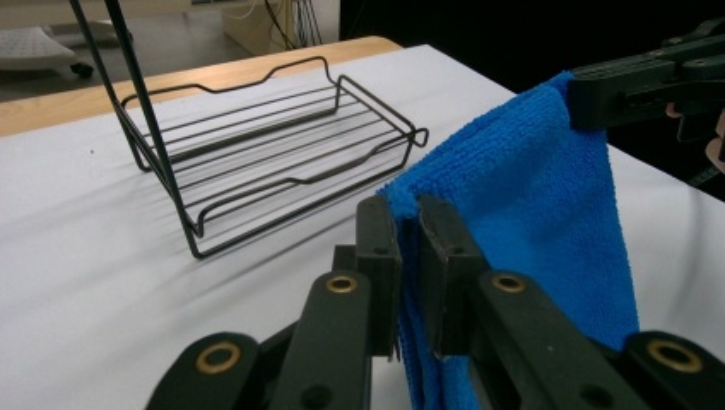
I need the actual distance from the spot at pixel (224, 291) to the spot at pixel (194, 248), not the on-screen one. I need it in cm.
3.4

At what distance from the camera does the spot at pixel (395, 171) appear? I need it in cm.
34.4

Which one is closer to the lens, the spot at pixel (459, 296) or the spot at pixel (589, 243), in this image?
spot at pixel (459, 296)

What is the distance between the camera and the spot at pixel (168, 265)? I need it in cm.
24.1

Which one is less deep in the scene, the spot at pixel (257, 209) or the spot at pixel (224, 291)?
spot at pixel (224, 291)

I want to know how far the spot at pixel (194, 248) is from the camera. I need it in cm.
23.7

